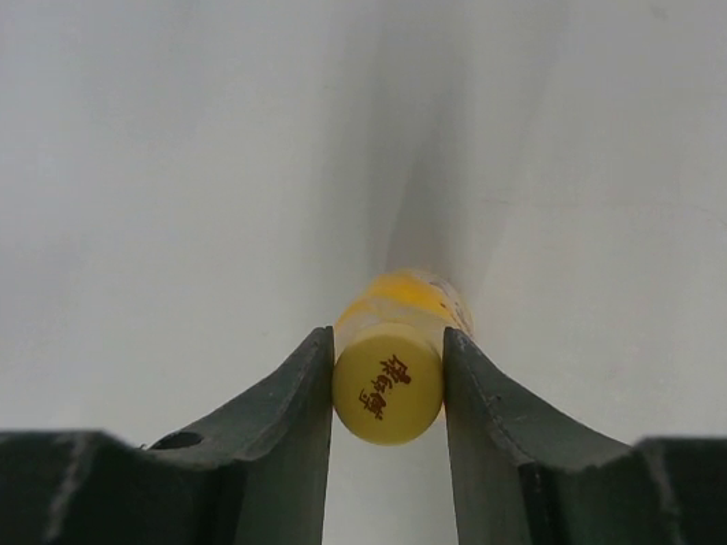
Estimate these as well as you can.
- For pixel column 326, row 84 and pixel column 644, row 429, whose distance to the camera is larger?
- Pixel column 326, row 84
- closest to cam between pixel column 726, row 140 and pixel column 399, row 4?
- Pixel column 726, row 140
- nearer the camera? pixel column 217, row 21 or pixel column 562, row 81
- Pixel column 562, row 81
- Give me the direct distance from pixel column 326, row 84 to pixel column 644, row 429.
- ~32.1 cm
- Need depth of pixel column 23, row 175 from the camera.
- ~46.5 cm
